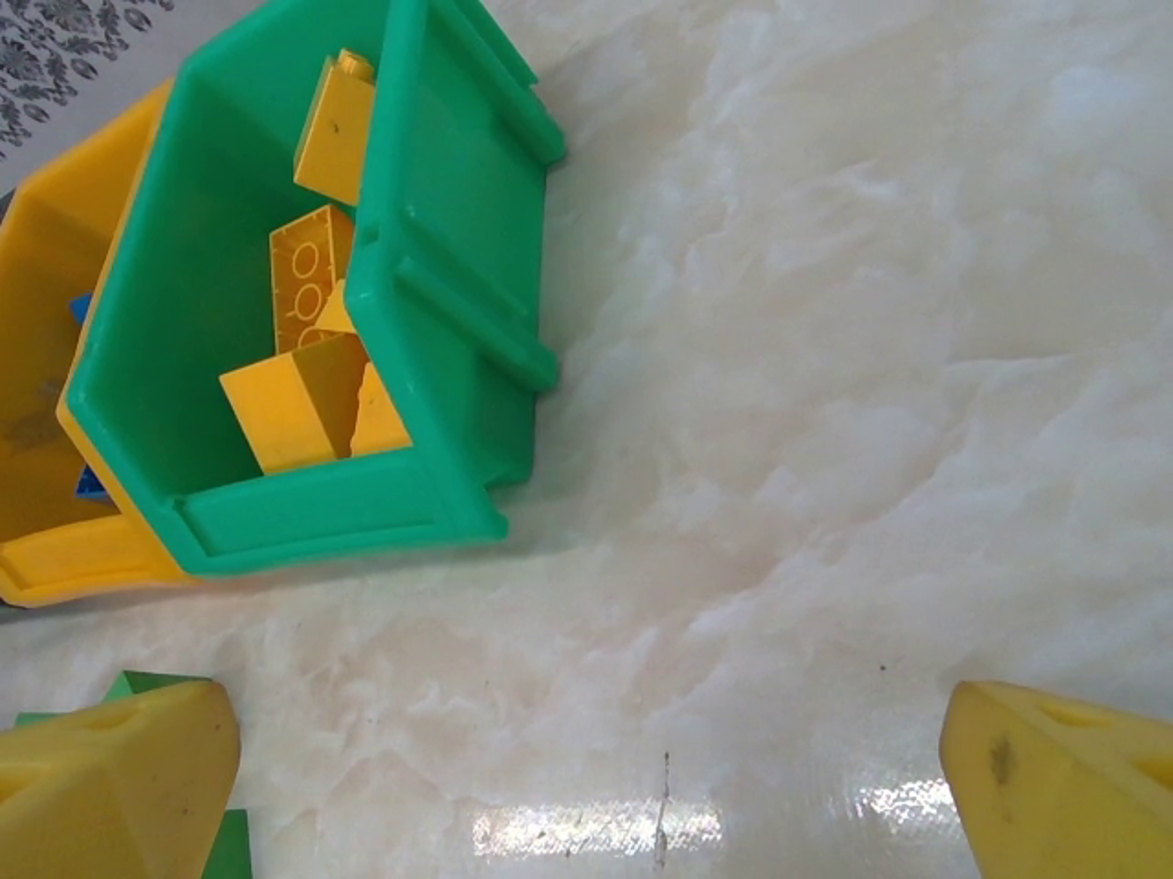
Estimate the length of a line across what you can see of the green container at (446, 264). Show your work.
Actual span ≈ 13.1 cm
Opposite edges: (107, 280), (537, 294)
Span in the image = sqrt((537 - 107)^2 + (294 - 280)^2) = 430 px
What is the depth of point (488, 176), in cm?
21.0
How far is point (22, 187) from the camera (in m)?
0.31
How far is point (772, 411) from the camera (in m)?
0.18
